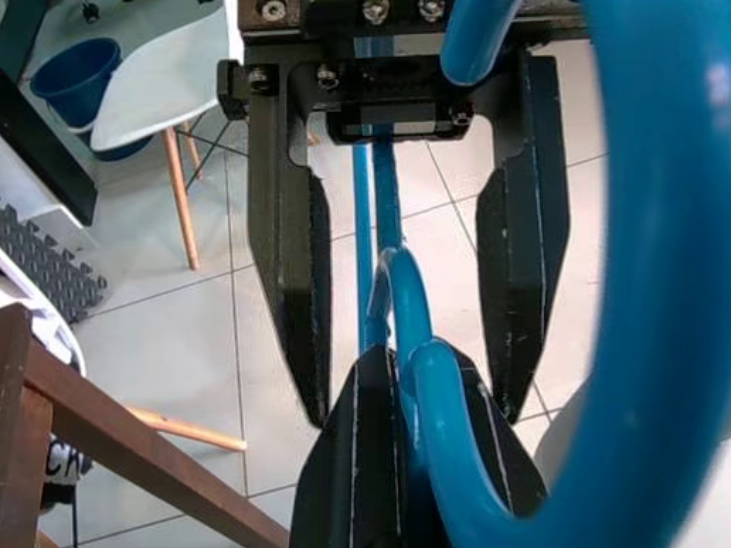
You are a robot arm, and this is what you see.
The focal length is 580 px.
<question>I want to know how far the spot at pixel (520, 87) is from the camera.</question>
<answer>Approximately 12.6 centimetres.</answer>
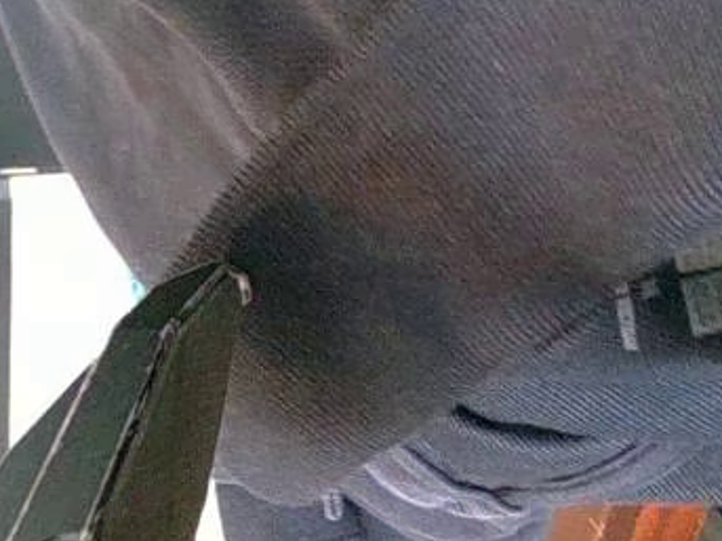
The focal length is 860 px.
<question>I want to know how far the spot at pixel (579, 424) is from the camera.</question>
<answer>Approximately 13.6 centimetres.</answer>
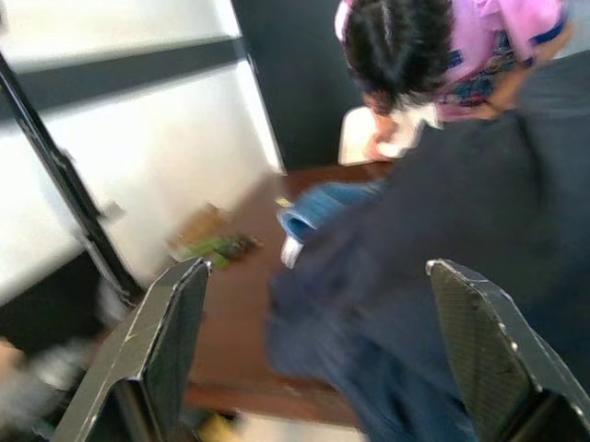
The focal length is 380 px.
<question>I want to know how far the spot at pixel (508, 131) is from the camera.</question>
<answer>Approximately 24.5 centimetres.</answer>
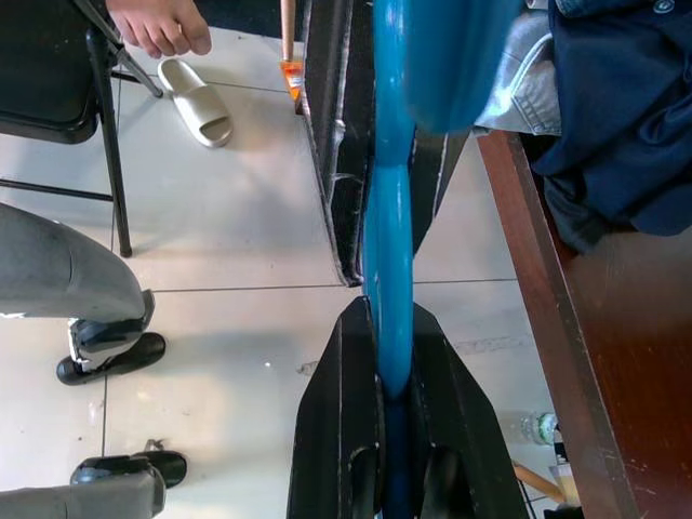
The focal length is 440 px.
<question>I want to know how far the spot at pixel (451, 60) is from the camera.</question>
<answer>Approximately 5.1 centimetres.</answer>
